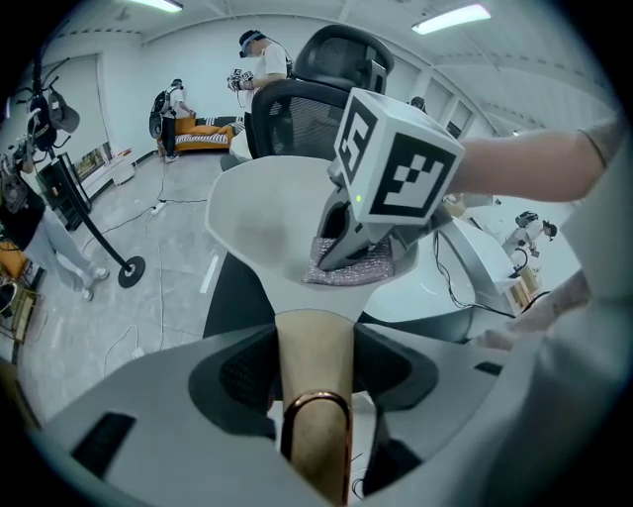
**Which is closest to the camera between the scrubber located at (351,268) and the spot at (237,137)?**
the scrubber located at (351,268)

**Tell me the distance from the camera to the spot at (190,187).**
~151 cm

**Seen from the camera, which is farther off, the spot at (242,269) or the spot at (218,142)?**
the spot at (218,142)

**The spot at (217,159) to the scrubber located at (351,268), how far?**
~304 cm

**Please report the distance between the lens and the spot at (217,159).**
~207 cm

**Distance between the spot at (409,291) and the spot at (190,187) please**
~239 cm

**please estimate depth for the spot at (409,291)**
~27 cm

